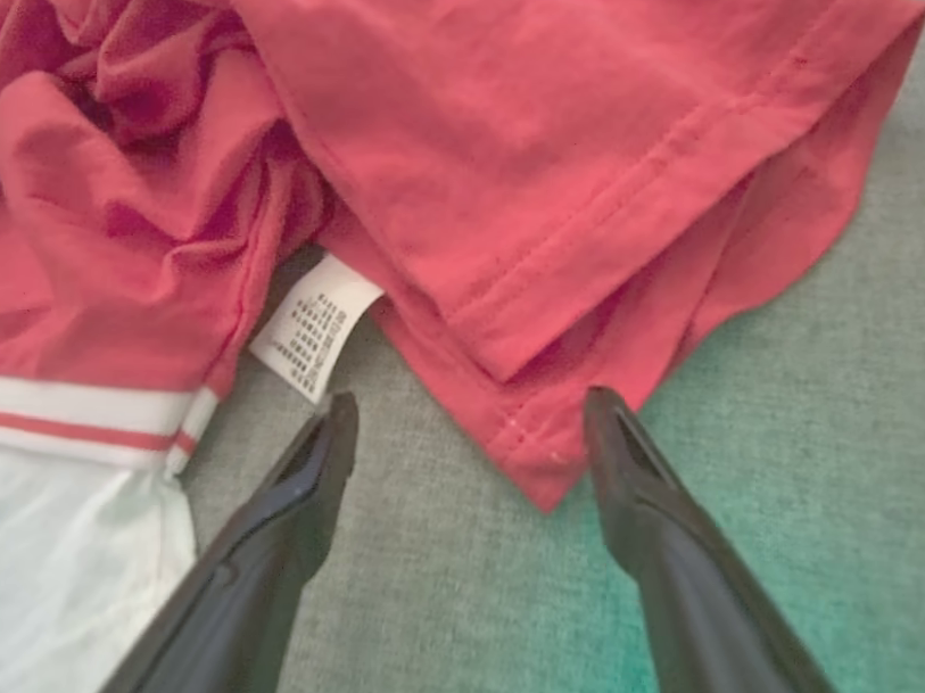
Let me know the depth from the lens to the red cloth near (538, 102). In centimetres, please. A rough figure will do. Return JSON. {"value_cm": 12}
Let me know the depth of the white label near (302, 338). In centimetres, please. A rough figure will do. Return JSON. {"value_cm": 14}
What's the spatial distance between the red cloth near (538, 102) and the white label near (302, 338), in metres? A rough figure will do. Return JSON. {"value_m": 0.08}
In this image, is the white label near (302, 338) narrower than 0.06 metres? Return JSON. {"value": true}
